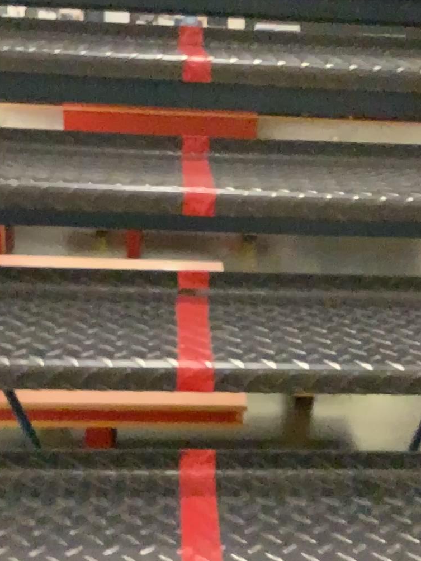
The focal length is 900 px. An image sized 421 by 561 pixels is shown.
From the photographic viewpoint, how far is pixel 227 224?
4.77 feet

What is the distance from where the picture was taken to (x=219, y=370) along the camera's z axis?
119cm

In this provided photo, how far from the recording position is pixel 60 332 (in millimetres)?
1277

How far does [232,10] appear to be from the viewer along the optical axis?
198 centimetres

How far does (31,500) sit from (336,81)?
3.08ft

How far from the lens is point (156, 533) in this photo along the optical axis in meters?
1.11

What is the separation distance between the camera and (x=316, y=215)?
1411 mm

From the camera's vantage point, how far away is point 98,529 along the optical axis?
1.11 metres

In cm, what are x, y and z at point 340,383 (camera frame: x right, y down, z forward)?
(17, 14, 119)

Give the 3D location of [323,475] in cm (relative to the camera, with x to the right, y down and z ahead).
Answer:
(16, 27, 123)

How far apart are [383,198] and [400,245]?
17 centimetres

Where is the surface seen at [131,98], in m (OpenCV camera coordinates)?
(-0.14, -0.32, 1.65)

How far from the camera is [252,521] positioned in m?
1.13

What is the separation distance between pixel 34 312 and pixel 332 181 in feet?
1.69

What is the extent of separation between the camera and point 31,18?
1.89 metres
